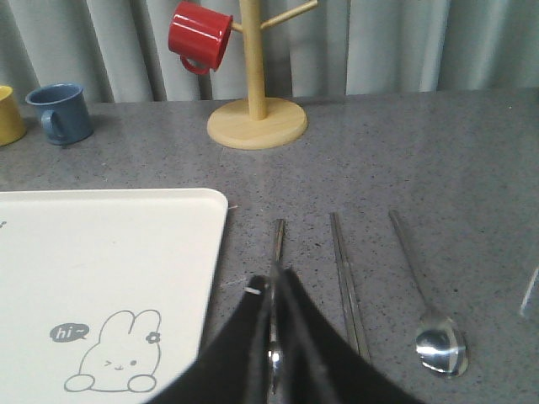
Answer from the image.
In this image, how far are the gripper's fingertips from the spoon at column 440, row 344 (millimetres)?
248

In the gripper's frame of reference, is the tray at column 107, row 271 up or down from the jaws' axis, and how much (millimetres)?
137 down

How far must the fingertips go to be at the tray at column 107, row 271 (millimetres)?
319

